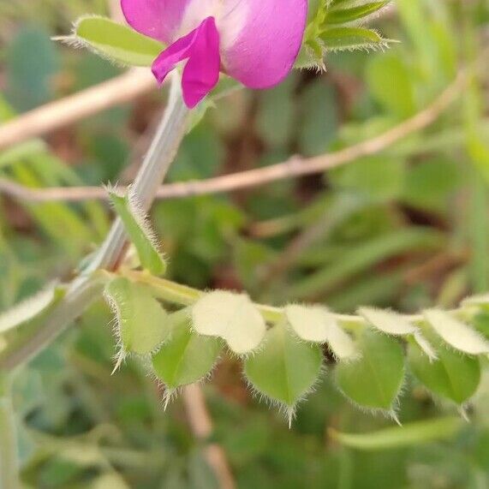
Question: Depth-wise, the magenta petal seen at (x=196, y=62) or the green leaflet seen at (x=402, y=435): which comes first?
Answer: The magenta petal.

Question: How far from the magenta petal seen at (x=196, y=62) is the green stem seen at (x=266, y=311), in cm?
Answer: About 3.3 cm.

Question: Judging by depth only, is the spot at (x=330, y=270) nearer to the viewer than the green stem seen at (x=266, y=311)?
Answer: No.

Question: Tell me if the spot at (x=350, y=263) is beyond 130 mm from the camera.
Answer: Yes.

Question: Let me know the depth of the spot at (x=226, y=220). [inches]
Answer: About 10.1 in.

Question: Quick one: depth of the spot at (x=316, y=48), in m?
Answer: About 0.134 m.

